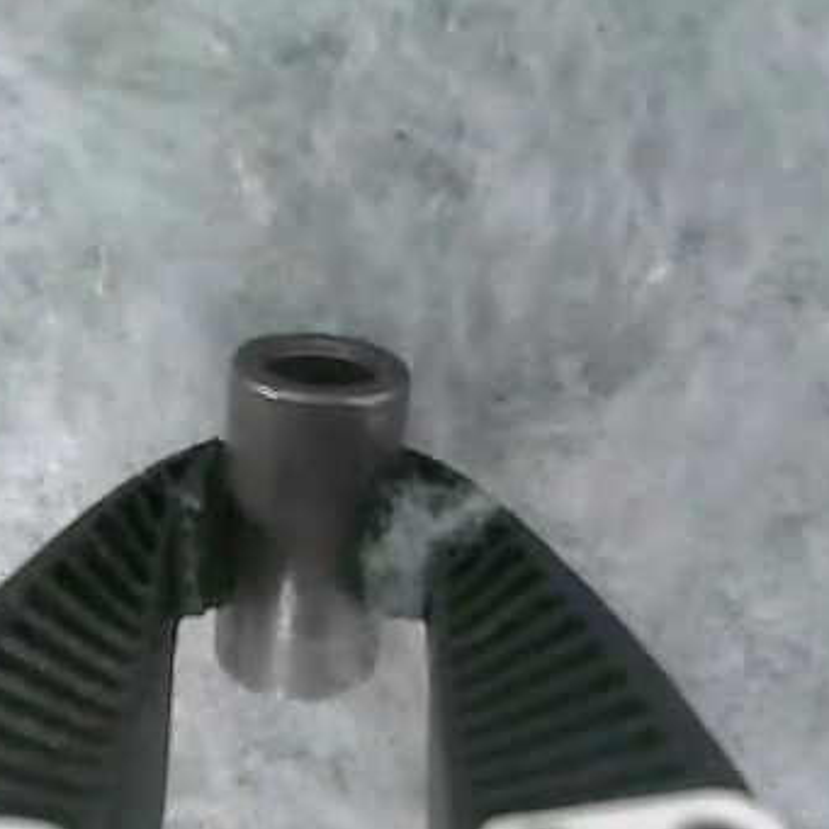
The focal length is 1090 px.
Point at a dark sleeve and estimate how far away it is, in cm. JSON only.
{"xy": [314, 426], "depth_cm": 10.7}
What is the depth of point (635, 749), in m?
0.09
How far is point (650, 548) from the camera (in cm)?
13.5
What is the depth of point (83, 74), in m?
0.12
